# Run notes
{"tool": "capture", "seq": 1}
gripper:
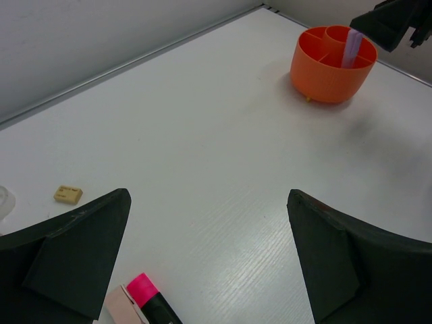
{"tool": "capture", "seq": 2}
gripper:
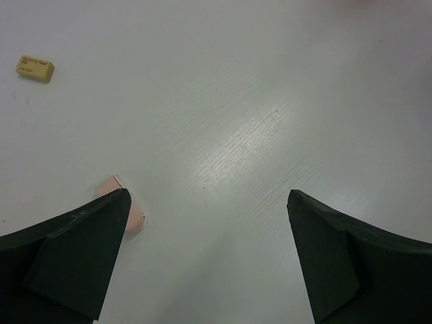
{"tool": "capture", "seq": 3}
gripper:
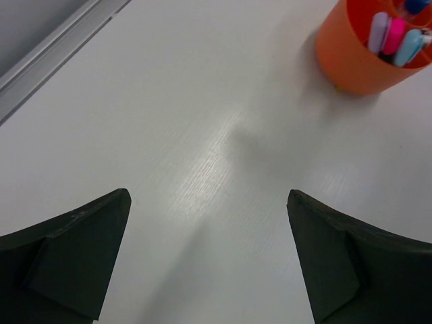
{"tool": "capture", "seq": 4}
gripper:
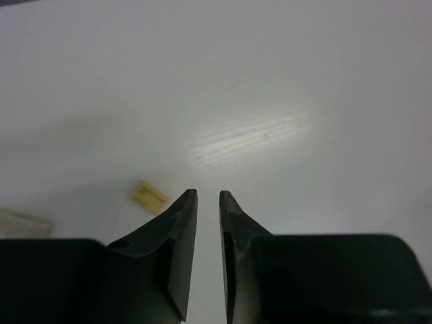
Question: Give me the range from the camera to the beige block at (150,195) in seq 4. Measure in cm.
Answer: Around 25.7 cm.

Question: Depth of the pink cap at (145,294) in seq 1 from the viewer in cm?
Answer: Around 30.9 cm.

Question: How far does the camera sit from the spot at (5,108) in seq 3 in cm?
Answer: Around 31.3 cm.

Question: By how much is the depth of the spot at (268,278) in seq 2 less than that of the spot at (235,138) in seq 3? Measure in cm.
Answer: 6.4 cm.

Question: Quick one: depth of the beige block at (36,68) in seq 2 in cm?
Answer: Around 29.8 cm.

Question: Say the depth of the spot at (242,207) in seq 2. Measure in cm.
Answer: Around 30.8 cm.

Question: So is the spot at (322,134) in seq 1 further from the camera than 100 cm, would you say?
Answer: No.

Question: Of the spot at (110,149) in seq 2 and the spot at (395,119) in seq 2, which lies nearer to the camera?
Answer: The spot at (110,149) in seq 2.

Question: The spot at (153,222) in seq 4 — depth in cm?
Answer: Around 9.5 cm.

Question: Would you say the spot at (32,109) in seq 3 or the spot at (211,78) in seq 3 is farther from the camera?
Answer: The spot at (211,78) in seq 3.

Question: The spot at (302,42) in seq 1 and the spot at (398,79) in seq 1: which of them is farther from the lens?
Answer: The spot at (398,79) in seq 1.

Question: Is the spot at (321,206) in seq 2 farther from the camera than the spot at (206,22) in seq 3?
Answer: No.

